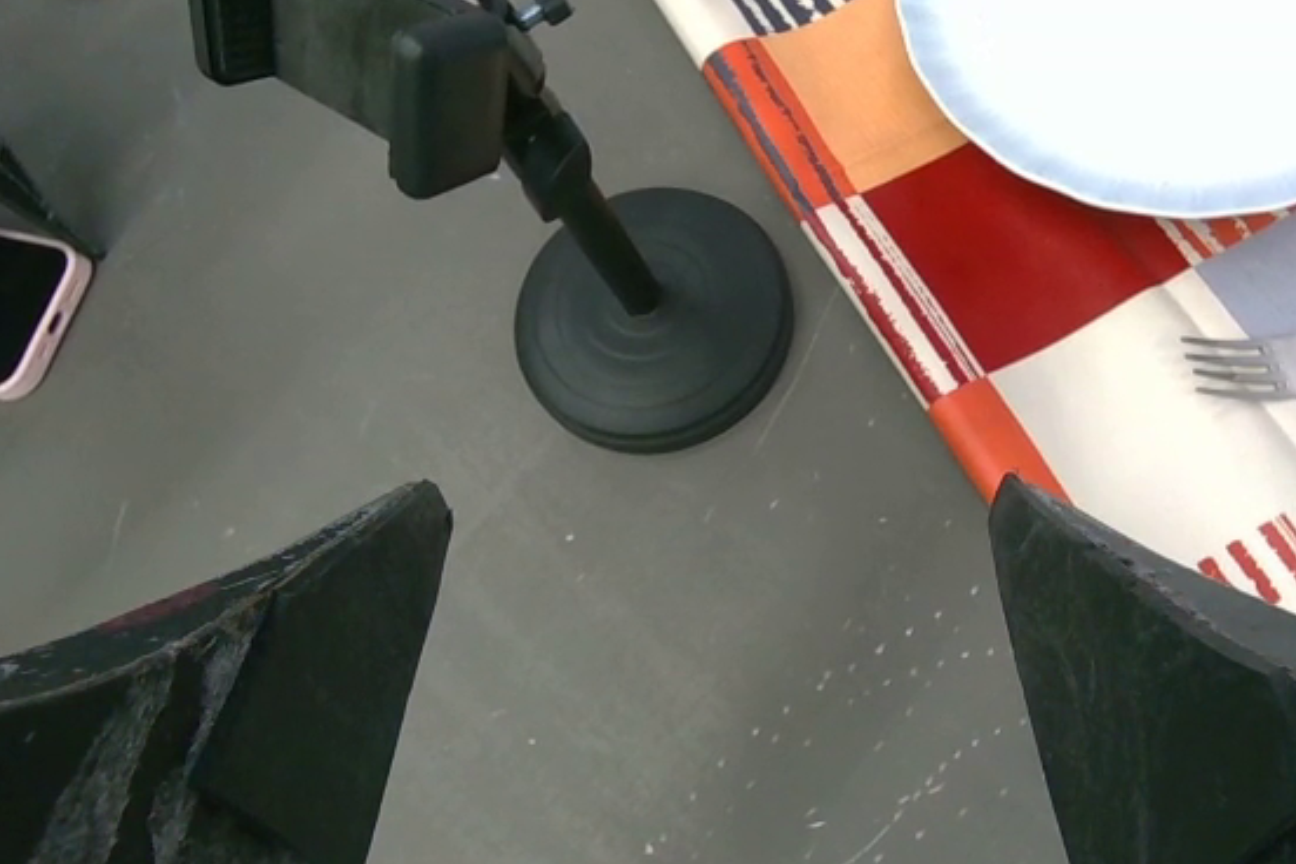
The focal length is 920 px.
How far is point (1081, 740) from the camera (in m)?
0.113
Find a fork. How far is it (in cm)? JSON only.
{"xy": [1276, 369], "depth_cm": 33.3}
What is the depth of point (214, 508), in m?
0.372
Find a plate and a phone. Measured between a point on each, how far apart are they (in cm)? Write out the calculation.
Plate: at (1182, 12), depth ≈ 37.7 cm
Phone: at (41, 278), depth ≈ 40.9 cm
Gap across the image ≈ 50.9 cm
Depth gap = 40.9 - 37.7 = 3.2 cm
Straight-line distance = sqrt(gap across the image^2 + depth gap^2) = sqrt(50.9^2 + 3.2^2) = 51.0 cm
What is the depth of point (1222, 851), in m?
0.081
